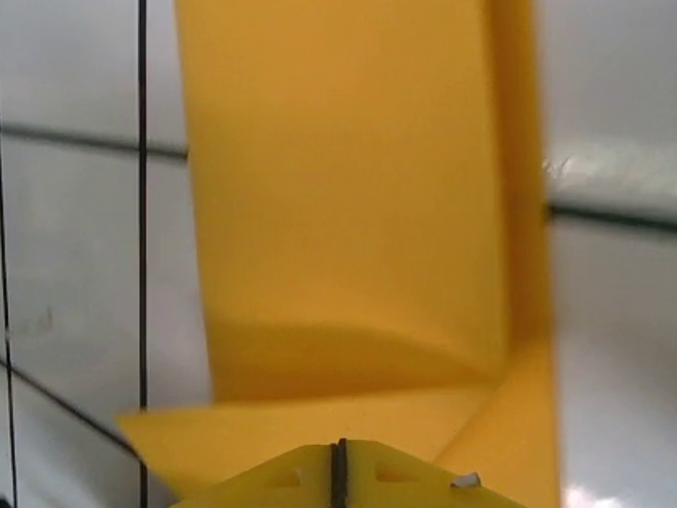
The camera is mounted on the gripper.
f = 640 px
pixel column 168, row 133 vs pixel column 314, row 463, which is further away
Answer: Pixel column 168, row 133.
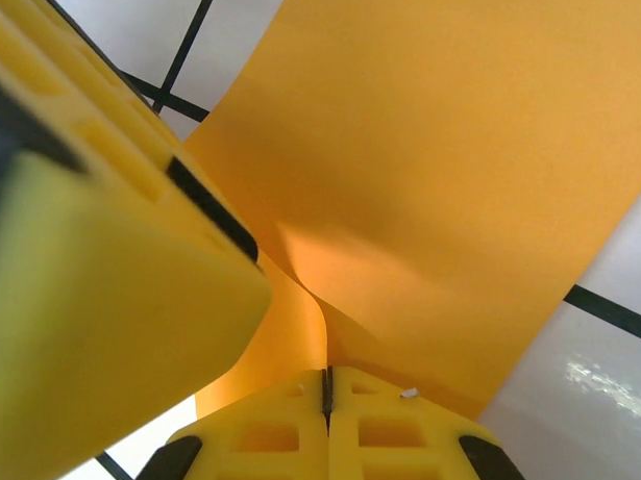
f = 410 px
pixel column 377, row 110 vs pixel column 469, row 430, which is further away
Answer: Pixel column 377, row 110.
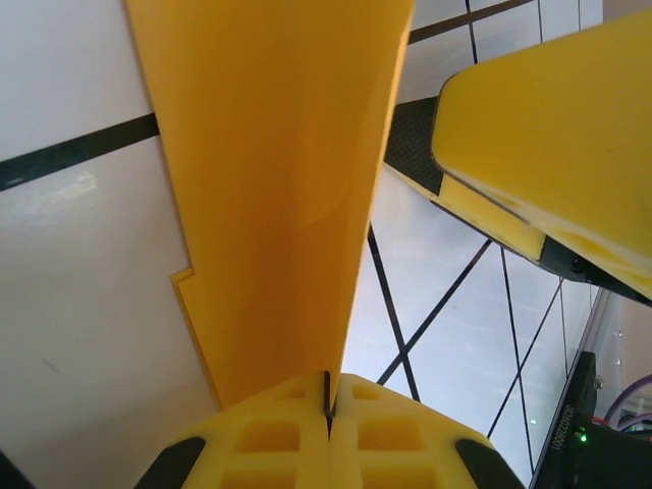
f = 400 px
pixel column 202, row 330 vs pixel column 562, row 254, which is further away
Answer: Pixel column 562, row 254.
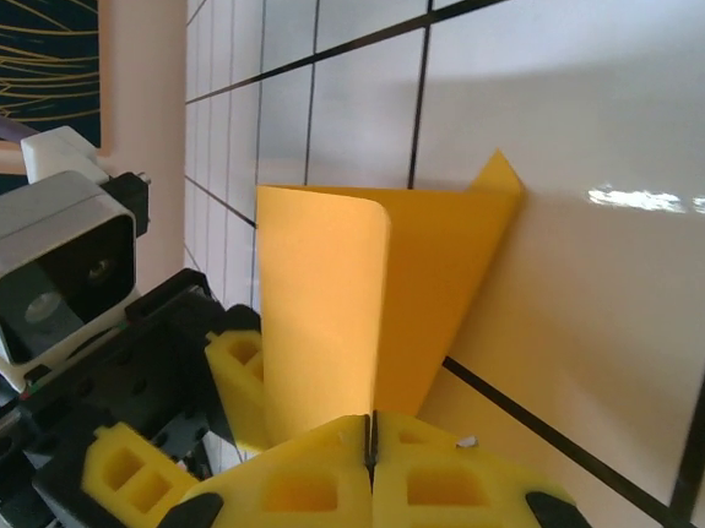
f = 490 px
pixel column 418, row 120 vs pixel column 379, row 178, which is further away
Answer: Pixel column 379, row 178.
